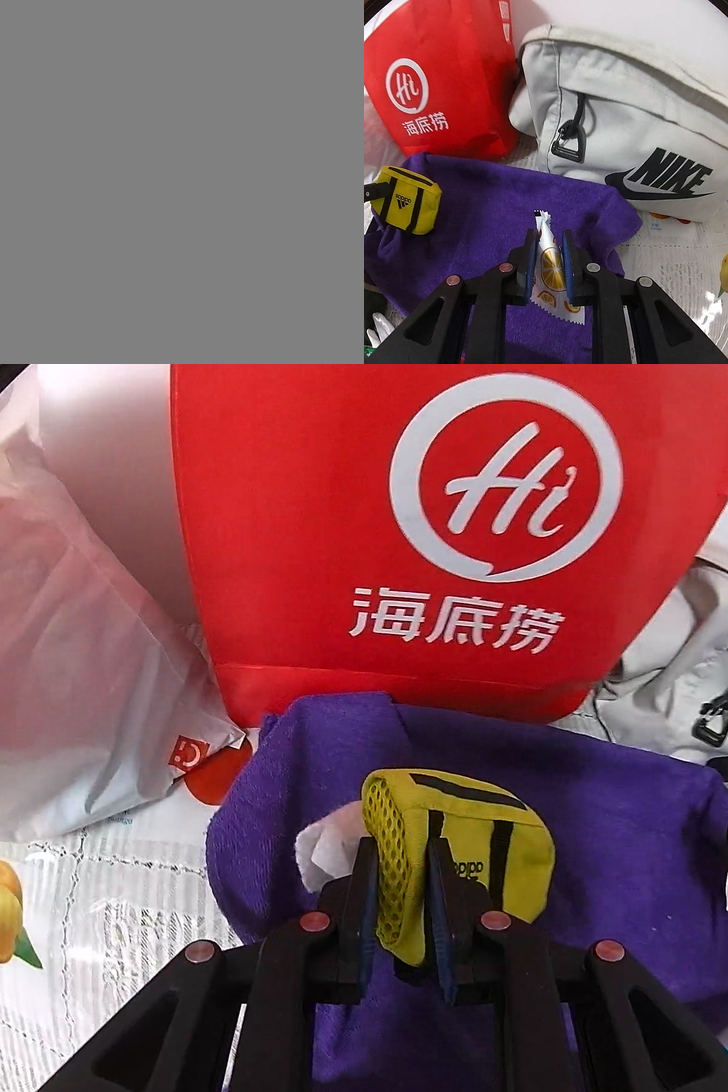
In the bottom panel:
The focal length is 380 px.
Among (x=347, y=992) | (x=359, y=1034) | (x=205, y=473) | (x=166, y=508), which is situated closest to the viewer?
(x=347, y=992)

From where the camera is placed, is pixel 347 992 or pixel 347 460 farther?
pixel 347 460

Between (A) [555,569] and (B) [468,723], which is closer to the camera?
(A) [555,569]

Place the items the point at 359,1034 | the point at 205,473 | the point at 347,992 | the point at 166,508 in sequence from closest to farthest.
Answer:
the point at 347,992, the point at 205,473, the point at 359,1034, the point at 166,508

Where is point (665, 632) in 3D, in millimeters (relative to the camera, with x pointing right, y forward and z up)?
(190, 178, 66)

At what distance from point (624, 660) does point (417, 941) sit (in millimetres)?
210

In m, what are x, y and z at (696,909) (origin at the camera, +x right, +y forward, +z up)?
(0.242, 0.168, -0.130)

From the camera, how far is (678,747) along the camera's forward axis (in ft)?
0.65

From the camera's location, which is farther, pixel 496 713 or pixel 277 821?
pixel 496 713

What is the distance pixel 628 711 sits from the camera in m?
0.23

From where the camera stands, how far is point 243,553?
0.400 feet

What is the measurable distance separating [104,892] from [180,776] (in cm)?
7.9

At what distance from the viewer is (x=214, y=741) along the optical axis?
200 millimetres

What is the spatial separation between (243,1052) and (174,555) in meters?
0.21

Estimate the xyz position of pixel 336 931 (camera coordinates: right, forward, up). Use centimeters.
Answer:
(-0.7, 7.1, -4.3)

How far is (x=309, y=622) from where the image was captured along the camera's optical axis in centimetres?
15.3

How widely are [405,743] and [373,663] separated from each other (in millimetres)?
42

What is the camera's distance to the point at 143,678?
14.9cm

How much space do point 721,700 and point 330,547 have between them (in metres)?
0.26

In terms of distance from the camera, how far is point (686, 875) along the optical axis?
183 mm

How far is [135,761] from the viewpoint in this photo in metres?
0.15

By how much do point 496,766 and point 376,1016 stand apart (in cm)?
14.6

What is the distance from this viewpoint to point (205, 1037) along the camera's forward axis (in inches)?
1.73
